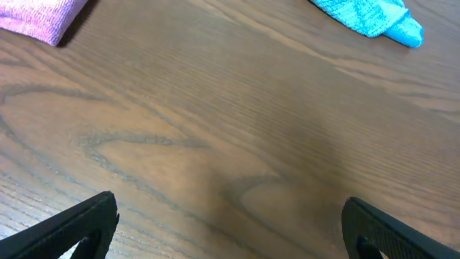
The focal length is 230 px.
With respect to the fingers, the cloth seen at (36, 18) is located on the left.
For the fingers to point right at the cloth seen at (36, 18), the wrist-cam view says move up.
The image puts the cloth seen at (36, 18) at a depth of 9.1 inches.
